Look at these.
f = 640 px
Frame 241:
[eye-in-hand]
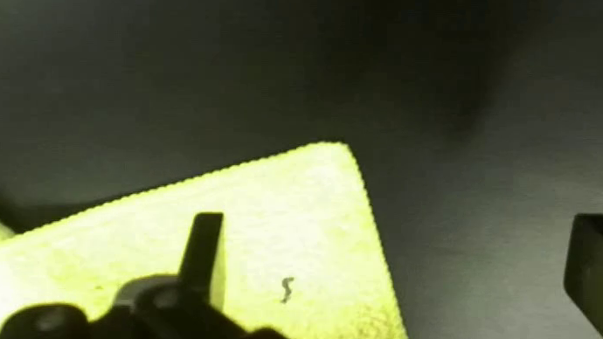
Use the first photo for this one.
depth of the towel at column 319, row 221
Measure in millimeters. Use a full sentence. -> From the lens, the towel at column 319, row 221 is about 208 millimeters away.
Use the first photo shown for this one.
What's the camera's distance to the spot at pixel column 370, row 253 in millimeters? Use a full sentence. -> The distance between the lens and the spot at pixel column 370, row 253 is 212 millimeters.
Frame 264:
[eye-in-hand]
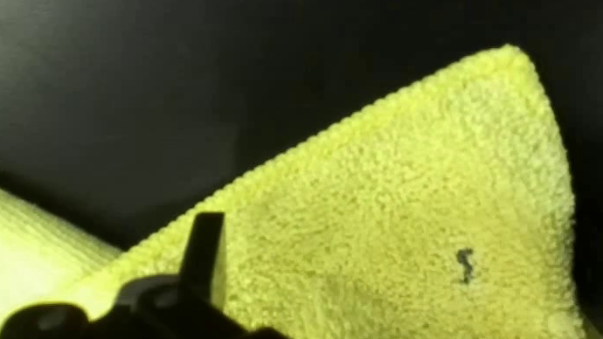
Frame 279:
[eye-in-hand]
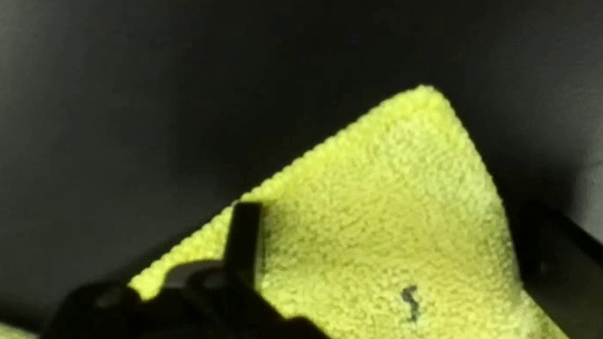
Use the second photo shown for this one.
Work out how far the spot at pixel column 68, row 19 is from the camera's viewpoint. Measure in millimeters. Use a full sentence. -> The camera is separated from the spot at pixel column 68, row 19 by 169 millimeters.
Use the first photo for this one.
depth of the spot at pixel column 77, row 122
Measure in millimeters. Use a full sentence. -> Along the camera's viewing axis, the spot at pixel column 77, row 122 is 211 millimeters out.
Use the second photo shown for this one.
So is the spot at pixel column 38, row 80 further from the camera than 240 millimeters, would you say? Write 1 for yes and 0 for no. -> 0
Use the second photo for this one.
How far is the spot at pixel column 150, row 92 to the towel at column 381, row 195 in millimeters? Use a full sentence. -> Measured in 3D, the distance from the spot at pixel column 150, row 92 to the towel at column 381, row 195 is 68 millimeters.
